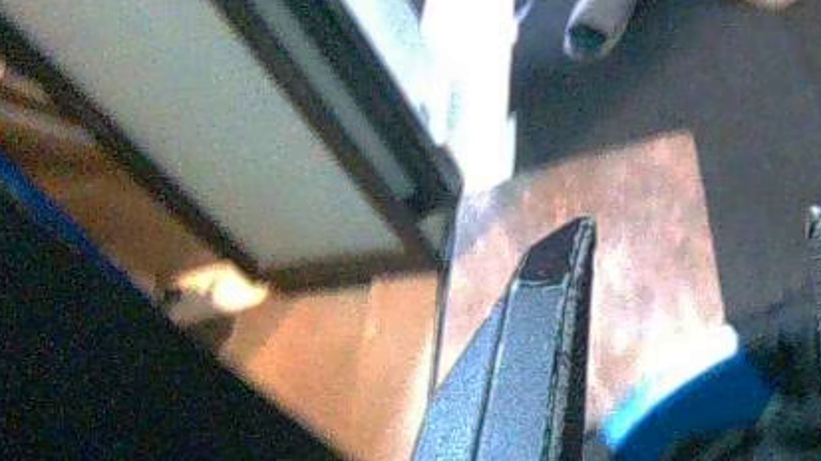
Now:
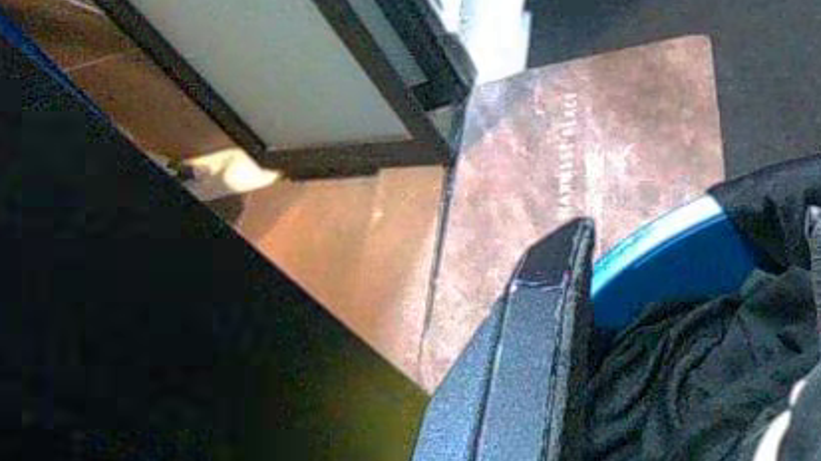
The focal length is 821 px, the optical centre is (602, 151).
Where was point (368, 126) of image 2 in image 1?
[359, 237]
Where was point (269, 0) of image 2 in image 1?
[262, 124]
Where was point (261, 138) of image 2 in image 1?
[251, 255]
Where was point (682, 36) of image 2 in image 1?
[665, 136]
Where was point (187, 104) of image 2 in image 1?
[176, 225]
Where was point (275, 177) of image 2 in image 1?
[265, 294]
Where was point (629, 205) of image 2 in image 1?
[625, 307]
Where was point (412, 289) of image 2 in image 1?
[409, 404]
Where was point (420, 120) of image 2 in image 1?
[411, 229]
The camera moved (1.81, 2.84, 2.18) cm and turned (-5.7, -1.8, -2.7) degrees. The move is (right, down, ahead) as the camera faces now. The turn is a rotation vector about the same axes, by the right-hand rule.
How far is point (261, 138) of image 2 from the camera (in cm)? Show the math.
Same point in image 1: (251, 255)
Lens distortion: small
Without the rotation = (251, 255) rotated by (5.7, 1.8, 2.7) degrees = (281, 156)
Disparity in x = 281 - 261 = 20 px
Pixels from centre = 281 - 602 = -321 px
Depth = (focal length × move right - pixels from centre × move ahead) / disparity = (821 × 1.81 - (-321) × 2.18) / 20 = (1486.01 - (-699.78)) / 20 = 2185.79 / 20 = 109.3 cm
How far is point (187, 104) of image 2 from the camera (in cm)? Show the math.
Same point in image 1: (176, 225)
Lens distortion: small
Without the rotation = (176, 225) rotated by (5.7, 1.8, 2.7) degrees = (208, 123)
Disparity in x = 208 - 187 = 21 px
Pixels from centre = 208 - 602 = -394 px
Depth = (focal length × move right - pixels from centre × move ahead) / disparity = (821 × 1.81 - (-394) × 2.18) / 21 = (1486.01 - (-858.92)) / 21 = 2344.93 / 21 = 111.7 cm
